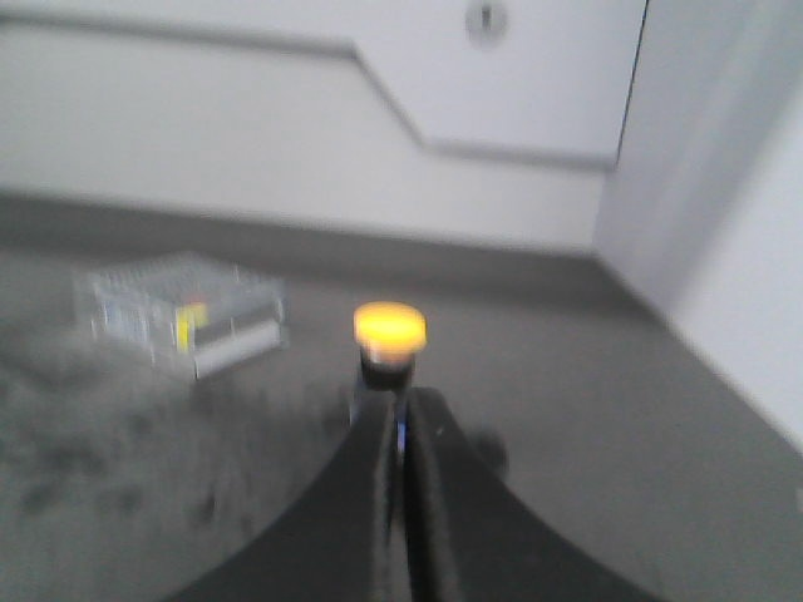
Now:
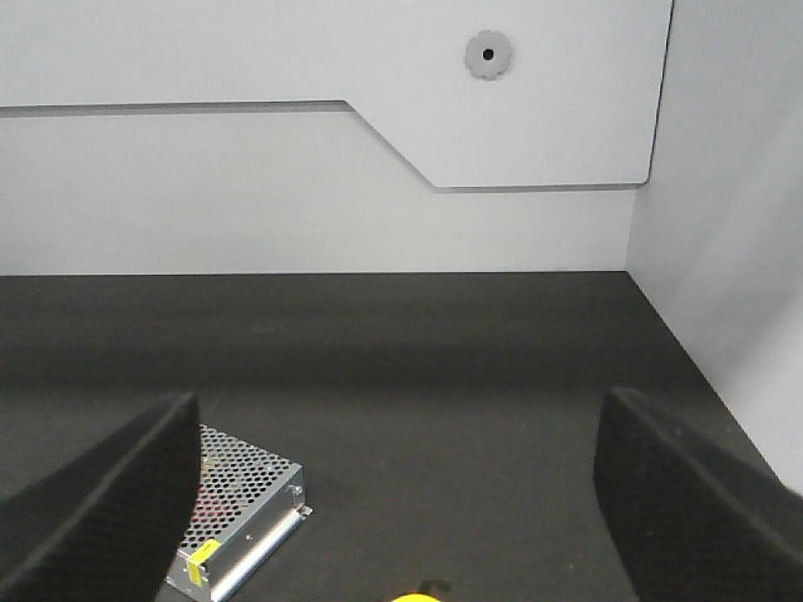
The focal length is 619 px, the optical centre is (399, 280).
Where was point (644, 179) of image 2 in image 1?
[613, 160]
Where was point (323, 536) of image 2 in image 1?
[298, 349]
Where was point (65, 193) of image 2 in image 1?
[79, 112]
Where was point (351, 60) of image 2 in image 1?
[366, 17]
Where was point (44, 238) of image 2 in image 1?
[49, 154]
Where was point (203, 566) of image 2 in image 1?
[192, 323]
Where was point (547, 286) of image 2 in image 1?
[518, 251]
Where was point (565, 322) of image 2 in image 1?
[532, 271]
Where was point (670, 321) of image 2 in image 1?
[628, 277]
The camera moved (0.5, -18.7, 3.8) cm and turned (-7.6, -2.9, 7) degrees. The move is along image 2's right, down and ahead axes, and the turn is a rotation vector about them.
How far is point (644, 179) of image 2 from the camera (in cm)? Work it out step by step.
Match in image 1: (613, 160)
Lens distortion: small
With the camera's turn undone = (613, 160) rotated by (7.6, 2.9, -7) degrees = (635, 40)
Disparity in y = 40 - 179 = -139 px
Pixels from centre = 40 - 280 = -240 px
Depth = (focal length * move down - pixels from centre * move ahead) / disparity = (619 * (-18.7) - (-240) * 3.8) / (-139) = (-11575.3 - (-912)) / (-139) = -10663.3 / (-139) = 76.7 cm
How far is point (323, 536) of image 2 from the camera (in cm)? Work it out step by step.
Match in image 1: (298, 349)
Lens distortion: small
With the camera's turn undone = (298, 349) rotated by (7.6, 2.9, -7) degrees = (335, 276)
Disparity in y = 276 - 536 = -260 px
Pixels from centre = 276 - 280 = -4 px
Depth = (focal length * move down - pixels from centre * move ahead) / disparity = (619 * (-18.7) - (-4) * 3.8) / (-260) = (-11575.3 - (-15.2)) / (-260) = -11560.1 / (-260) = 44.5 cm
